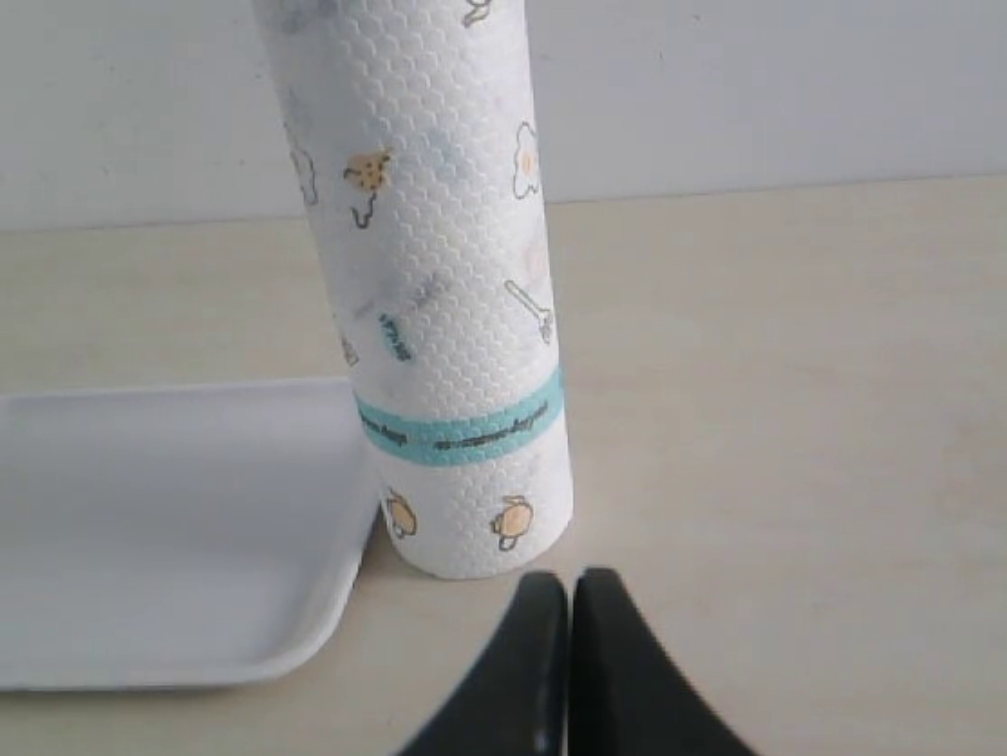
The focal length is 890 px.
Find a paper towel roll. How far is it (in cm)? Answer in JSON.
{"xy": [407, 100], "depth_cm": 25.8}
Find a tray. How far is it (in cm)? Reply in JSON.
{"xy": [187, 525], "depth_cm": 40.6}
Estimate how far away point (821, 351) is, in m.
0.475
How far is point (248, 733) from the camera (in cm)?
31.5
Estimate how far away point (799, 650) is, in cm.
31.8
